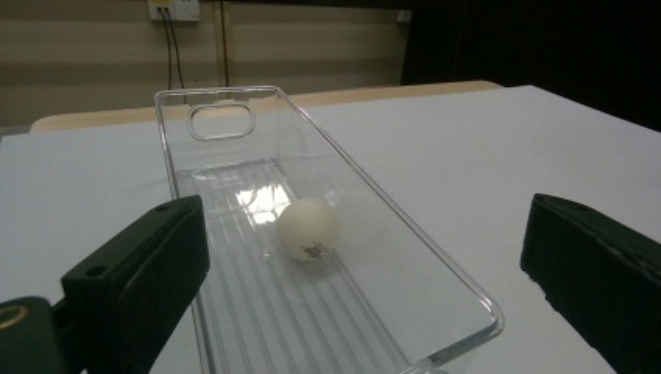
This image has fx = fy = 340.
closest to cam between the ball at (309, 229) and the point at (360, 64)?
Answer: I'd say the ball at (309, 229).
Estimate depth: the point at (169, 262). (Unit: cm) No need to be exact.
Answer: That's 7 centimetres.
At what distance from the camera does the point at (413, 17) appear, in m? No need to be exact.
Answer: Depth: 1.42 metres.
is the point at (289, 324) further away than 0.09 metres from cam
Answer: Yes.
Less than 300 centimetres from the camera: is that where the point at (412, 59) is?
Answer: Yes.
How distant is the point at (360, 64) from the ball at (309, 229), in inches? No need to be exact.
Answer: Just about 67 inches.
